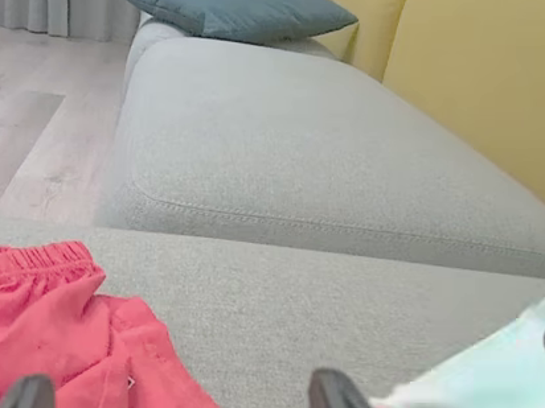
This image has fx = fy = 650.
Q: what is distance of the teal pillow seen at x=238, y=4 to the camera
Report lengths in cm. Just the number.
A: 174.2
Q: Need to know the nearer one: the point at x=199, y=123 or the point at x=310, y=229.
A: point at x=310, y=229
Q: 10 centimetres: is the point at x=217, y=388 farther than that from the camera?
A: Yes.
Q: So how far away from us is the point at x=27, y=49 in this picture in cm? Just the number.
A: 307.4
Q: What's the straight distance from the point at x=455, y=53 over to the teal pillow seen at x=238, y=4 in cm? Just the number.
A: 62.1
